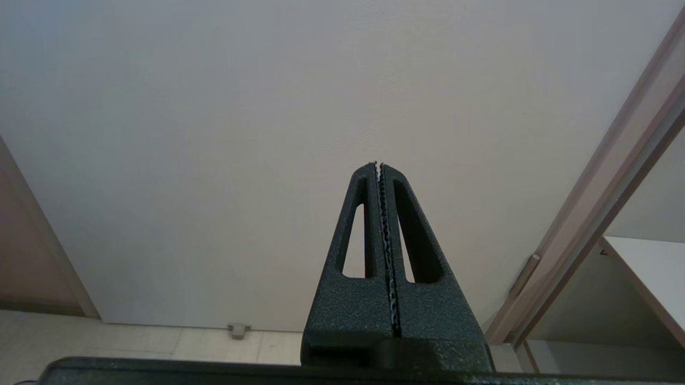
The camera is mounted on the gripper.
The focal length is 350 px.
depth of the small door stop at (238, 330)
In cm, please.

80 centimetres

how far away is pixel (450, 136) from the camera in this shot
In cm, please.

50 centimetres

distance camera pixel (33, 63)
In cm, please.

46 centimetres

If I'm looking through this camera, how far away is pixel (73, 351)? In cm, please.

78 centimetres

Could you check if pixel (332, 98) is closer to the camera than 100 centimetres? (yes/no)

yes

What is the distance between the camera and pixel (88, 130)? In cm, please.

52 centimetres

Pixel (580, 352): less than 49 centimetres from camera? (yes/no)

no

